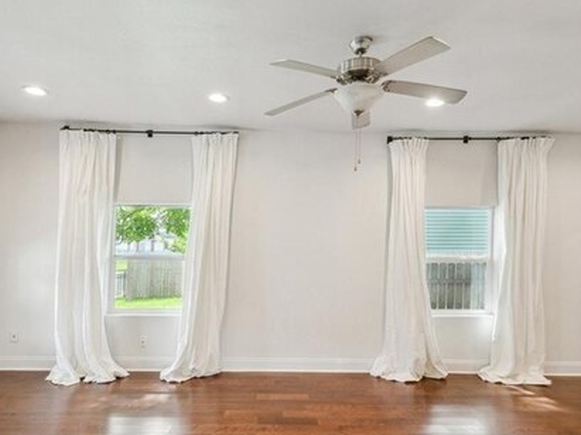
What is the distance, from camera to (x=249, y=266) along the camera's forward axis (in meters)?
4.34

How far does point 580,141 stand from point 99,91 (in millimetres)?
4856

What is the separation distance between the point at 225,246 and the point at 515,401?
10.2 feet

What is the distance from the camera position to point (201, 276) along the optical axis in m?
4.10

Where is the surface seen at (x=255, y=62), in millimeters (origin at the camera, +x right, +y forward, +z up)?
(-242, 2842, 1052)

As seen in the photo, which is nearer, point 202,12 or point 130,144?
point 202,12

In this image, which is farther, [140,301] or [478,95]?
[140,301]

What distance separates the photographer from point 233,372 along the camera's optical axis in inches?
165

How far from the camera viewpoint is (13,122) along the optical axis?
4326 millimetres

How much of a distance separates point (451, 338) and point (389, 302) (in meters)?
0.84

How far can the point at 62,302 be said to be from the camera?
13.0 ft

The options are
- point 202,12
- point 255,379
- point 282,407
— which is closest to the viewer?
point 202,12

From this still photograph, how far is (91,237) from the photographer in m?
4.06

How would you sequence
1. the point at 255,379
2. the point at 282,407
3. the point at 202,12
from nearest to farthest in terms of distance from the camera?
the point at 202,12 < the point at 282,407 < the point at 255,379

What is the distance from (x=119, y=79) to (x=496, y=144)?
3776 mm

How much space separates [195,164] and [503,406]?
3.72m

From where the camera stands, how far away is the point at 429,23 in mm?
2316

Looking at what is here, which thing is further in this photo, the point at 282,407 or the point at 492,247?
the point at 492,247

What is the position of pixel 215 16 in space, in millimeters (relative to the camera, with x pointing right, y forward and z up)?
(-411, 2295, 1096)

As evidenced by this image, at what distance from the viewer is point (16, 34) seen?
8.32 ft

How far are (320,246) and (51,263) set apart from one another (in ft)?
9.43

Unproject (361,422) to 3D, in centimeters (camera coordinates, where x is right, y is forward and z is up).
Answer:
(54, 294, -159)

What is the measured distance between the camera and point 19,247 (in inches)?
167
